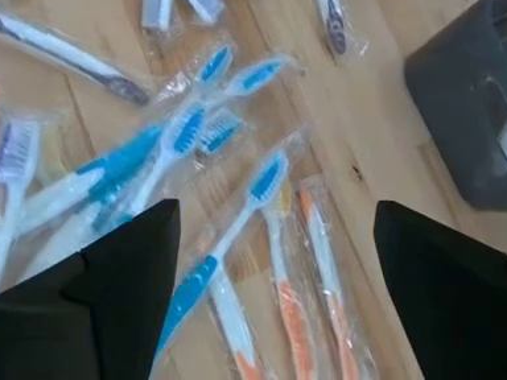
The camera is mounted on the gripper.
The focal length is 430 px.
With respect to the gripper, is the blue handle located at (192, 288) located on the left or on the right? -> left
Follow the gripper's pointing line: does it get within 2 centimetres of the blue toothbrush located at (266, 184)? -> no
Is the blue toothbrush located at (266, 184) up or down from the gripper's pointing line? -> down
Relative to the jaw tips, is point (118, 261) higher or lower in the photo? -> lower
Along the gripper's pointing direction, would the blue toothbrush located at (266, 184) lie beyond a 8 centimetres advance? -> yes
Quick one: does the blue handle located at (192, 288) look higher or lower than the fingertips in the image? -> lower
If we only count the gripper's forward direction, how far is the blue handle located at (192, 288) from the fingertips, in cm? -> 7.5 centimetres
